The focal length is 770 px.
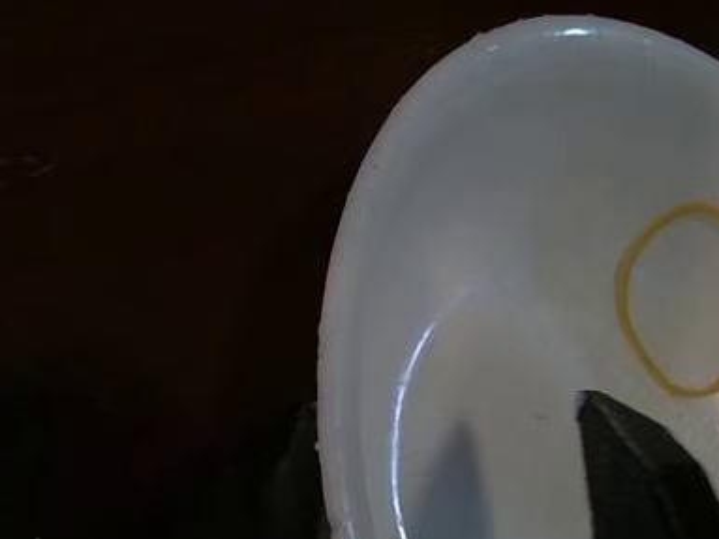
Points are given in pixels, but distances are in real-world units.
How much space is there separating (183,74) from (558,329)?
89 millimetres

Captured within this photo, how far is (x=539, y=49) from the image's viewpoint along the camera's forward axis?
0.13 metres

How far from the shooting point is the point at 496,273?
0.15m

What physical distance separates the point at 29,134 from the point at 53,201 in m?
0.01

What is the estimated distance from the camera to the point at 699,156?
15.5 cm

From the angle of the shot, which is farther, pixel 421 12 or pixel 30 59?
pixel 421 12

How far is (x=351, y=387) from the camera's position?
0.302 ft

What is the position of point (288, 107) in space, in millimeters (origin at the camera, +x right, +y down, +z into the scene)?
(-14, -32, 158)

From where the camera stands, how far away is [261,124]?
0.15m

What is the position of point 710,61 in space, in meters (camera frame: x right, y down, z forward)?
(0.067, -0.039, 0.146)

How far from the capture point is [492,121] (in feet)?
0.44

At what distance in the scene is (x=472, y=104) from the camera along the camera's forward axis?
12.9 centimetres

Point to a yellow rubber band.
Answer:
(688, 299)

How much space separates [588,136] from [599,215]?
18 millimetres

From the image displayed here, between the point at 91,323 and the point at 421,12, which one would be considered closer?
the point at 91,323

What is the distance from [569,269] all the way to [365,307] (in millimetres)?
73

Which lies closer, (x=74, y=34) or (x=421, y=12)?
(x=74, y=34)

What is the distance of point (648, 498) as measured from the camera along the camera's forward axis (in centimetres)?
8.0
